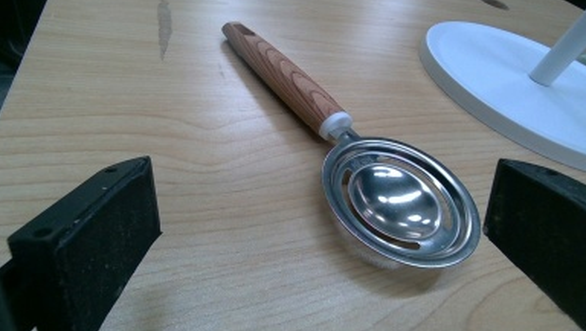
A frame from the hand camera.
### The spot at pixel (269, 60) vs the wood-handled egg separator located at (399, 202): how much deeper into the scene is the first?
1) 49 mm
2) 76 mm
1) 49 mm

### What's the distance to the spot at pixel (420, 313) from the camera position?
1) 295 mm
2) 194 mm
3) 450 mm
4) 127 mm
4) 127 mm

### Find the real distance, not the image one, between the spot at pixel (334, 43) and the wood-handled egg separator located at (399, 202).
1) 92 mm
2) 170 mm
2) 170 mm

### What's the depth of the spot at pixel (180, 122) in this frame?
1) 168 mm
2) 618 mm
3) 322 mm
1) 168 mm

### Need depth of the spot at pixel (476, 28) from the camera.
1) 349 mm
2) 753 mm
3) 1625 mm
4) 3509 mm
1) 349 mm

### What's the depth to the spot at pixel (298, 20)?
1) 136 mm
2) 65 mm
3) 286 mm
3) 286 mm

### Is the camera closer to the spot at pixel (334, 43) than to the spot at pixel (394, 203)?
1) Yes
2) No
2) No

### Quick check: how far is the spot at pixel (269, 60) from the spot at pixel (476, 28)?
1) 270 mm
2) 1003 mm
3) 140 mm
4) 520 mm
1) 270 mm

